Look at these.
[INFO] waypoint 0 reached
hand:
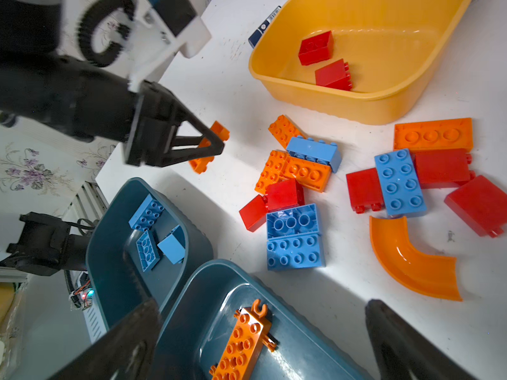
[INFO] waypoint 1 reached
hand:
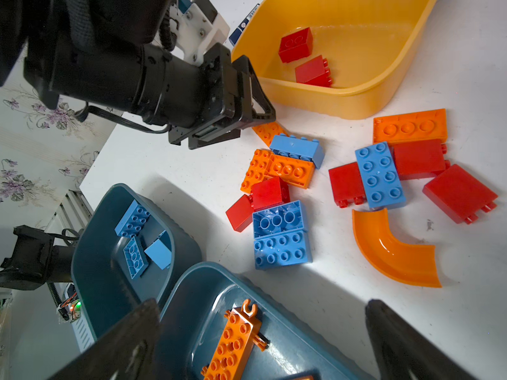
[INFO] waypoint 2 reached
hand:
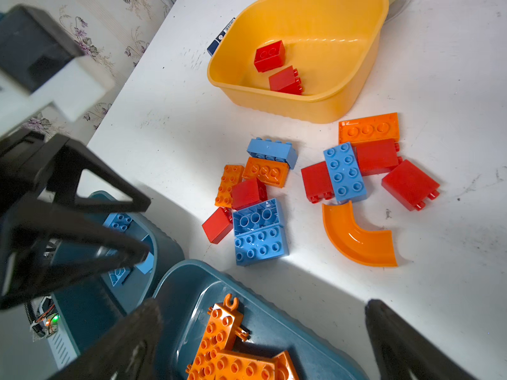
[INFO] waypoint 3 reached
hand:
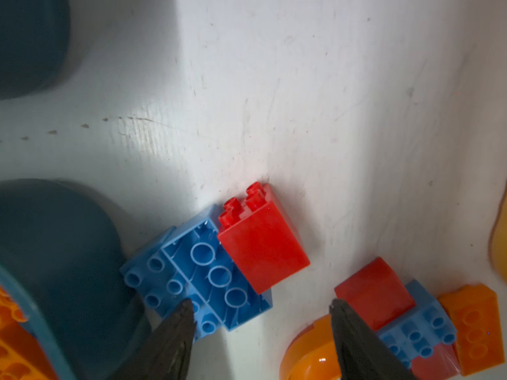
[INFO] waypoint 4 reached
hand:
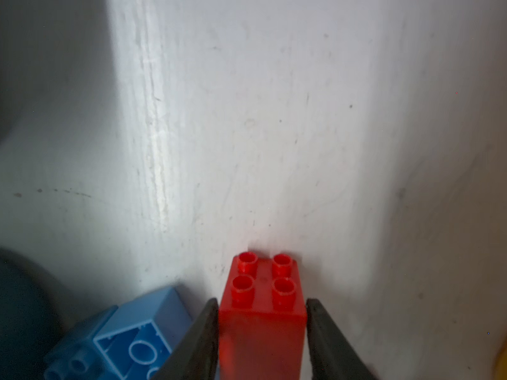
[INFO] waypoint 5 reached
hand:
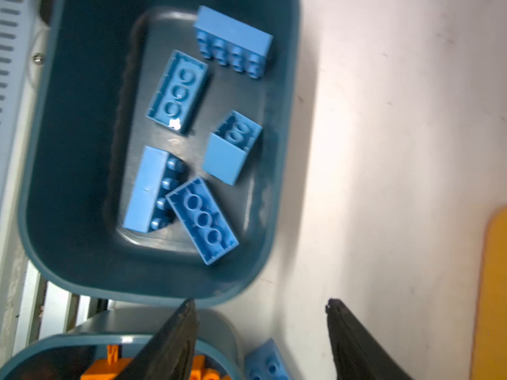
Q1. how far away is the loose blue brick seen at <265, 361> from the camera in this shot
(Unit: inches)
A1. About 7.4 inches.

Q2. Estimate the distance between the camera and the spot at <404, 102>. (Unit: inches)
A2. About 8.7 inches.

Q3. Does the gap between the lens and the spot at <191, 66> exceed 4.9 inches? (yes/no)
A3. Yes.

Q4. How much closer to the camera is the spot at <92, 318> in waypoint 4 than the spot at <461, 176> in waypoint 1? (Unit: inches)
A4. 2.4 inches.

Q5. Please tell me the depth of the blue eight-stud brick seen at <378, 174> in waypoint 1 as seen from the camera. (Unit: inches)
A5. About 8.4 inches.

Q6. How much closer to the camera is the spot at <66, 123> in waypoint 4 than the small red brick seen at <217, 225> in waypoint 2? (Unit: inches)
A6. 8.2 inches.

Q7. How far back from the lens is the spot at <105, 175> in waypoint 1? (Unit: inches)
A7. About 22.4 inches.

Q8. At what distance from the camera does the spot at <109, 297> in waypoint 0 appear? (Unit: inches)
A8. About 12.9 inches.

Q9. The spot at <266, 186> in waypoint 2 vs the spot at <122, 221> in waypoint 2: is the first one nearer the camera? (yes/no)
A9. Yes.

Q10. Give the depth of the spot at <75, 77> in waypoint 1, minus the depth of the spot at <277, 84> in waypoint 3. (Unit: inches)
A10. 1.1 inches.

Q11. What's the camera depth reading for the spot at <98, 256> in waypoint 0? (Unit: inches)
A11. About 15.3 inches.

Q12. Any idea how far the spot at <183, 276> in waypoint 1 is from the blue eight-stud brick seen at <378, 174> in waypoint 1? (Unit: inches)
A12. About 9.1 inches.

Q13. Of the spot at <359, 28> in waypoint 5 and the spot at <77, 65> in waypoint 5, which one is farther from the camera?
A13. The spot at <359, 28> in waypoint 5.

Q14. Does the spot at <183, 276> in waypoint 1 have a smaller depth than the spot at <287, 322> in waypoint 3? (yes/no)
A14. No.

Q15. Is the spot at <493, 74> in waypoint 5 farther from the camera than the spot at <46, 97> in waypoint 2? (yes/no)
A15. Yes.

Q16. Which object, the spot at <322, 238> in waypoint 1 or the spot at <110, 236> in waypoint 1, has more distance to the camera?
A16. The spot at <110, 236> in waypoint 1.

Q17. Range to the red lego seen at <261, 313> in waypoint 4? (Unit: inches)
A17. About 3.0 inches.

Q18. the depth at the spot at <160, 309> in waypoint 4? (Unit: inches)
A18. About 3.9 inches.

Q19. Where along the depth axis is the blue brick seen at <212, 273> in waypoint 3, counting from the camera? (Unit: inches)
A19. About 4.8 inches.

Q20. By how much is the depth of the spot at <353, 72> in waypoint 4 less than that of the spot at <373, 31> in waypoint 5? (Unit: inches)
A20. 5.6 inches.

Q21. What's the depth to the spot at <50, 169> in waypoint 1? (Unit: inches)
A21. About 24.4 inches.

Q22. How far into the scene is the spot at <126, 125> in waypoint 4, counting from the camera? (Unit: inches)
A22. About 3.7 inches.

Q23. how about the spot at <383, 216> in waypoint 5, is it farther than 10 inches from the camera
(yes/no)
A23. No.

